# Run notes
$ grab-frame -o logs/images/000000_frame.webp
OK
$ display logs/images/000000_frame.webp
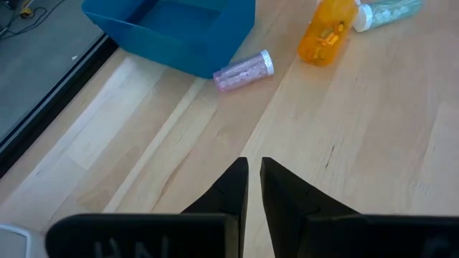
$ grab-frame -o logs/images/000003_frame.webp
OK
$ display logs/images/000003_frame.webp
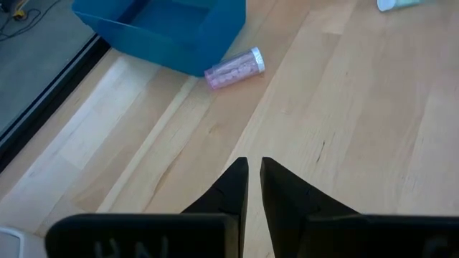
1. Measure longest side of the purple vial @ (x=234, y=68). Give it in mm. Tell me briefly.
Looks like 63 millimeters.
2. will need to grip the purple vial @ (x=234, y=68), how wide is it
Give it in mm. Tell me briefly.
About 25 millimeters, judging by the image.
